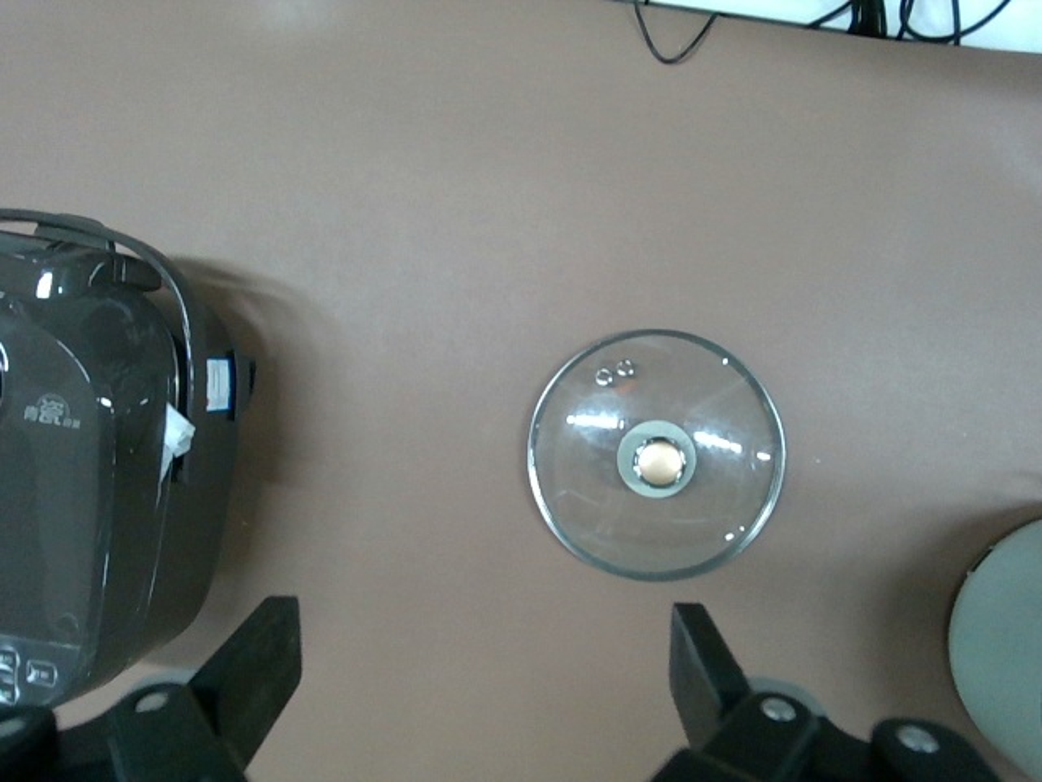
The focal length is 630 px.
How much is the width of the lid near (656,440)?
=> 24.1cm
